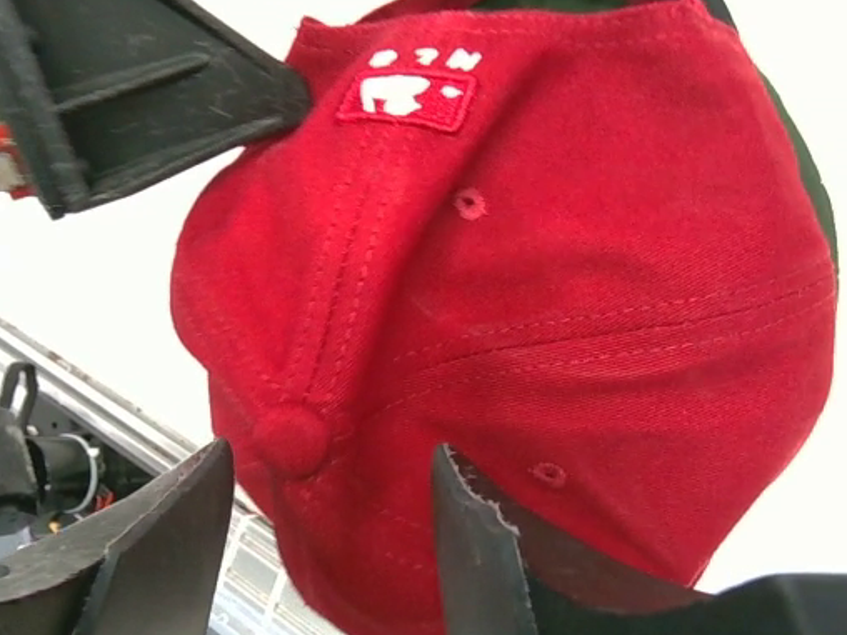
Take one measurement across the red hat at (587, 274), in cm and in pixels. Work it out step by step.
Real size ≈ 14.9 cm
Opposite edges: (210, 388), (812, 207)
Size in the image = √((812 − 210)² + (388 − 207)²) = 629 px
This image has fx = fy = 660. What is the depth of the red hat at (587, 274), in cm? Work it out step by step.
Depth = focal length × real size / size in the image = 660 × 14.9 / 629 = 15.6 cm
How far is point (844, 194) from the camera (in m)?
0.330
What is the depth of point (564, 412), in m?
0.150
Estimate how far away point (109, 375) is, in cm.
56.1
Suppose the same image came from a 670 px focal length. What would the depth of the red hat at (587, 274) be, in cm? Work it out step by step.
Depth = focal length × real size / size in the image = 670 × 14.9 / 629 = 15.9 cm
